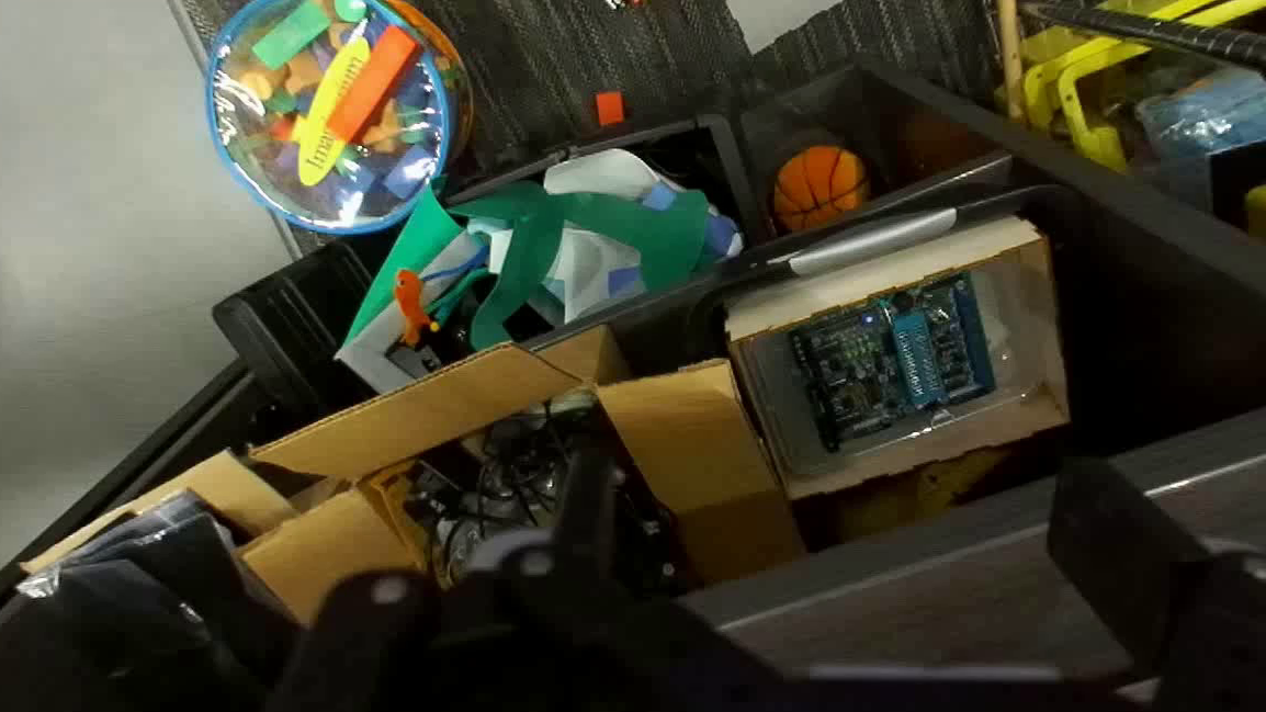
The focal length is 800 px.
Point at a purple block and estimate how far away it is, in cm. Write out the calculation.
Pixel: (402, 173)
Endpoints: (393, 192), (428, 152)
Size in pixels = sqrt((428 - 393)**2 + (192 - 152)**2) = 53 px
Real size ~ 7.0 cm
Depth = focal length * real size / size in pixels = 800 * 7.0 / 53 = 105.7 cm
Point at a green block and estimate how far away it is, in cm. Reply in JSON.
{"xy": [279, 47], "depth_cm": 98.2}
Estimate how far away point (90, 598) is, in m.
0.66
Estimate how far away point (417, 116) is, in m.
1.02
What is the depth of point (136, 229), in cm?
129.9
